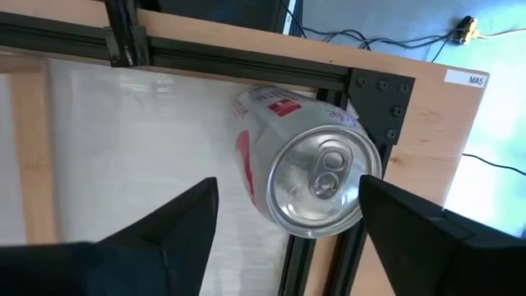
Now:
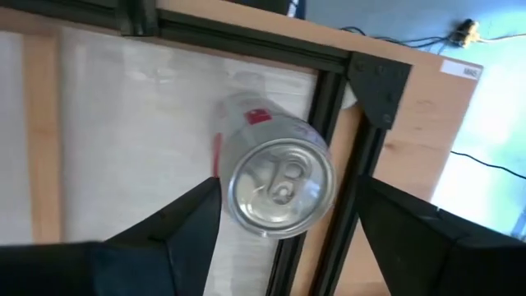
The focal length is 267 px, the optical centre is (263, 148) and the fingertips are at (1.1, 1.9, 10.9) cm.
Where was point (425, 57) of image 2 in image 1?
[427, 68]
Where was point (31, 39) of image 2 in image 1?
[18, 74]
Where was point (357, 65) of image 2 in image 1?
[357, 81]
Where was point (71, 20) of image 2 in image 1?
[58, 53]
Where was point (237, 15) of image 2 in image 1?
[229, 37]
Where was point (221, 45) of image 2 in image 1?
[216, 69]
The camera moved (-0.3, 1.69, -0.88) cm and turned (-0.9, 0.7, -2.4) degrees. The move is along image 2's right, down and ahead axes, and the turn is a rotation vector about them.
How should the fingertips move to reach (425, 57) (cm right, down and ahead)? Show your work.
In image 1: (427, 68)
Lens distortion: small
Corrected for the turn = (427, 68) rotated by (0.9, -0.7, 2.4) degrees = (427, 71)
Parallax in y = 71 - 57 = 14 px
Pixels from centre = 71 - 148 = -77 px
Depth = (focal length * move down - pixels from centre * move ahead) / parallax = (267 * 1.69 - (-77) * (-0.88)) / 14 = (451.23 - 67.76) / 14 = 383.47 / 14 = 27.4 cm
Right of the camera ~ 16.8 cm
Down from the camera ~ -9.5 cm
Offset = (right, down, depth) - fingertips = (16.8, -9.5, 27.4) - (1.1, 1.9, 10.9) = (15.7, -11.4, 16.5) cm
Would the fingertips close on that exact spot? no
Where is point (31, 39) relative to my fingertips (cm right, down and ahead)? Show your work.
In image 1: (18, 74)
Lens distortion: small
Corrected for the turn = (18, 74) rotated by (0.9, -0.7, 2.4) degrees = (14, 58)
Parallax in y = 58 - 39 = 19 px
Pixels from centre = 58 - 148 = -90 px
Depth = (focal length * move down - pixels from centre * move ahead) / parallax = (267 * 1.69 - (-90) * (-0.88)) / 19 = (451.23 - 79.2) / 19 = 372.03 / 19 = 19.6 cm
Right of the camera ~ -17.2 cm
Down from the camera ~ -8.2 cm
Offset = (right, down, depth) - fingertips = (-17.2, -8.2, 19.6) - (1.1, 1.9, 10.9) = (-18.3, -10.1, 8.7) cm
Would the fingertips close on that exact spot? no
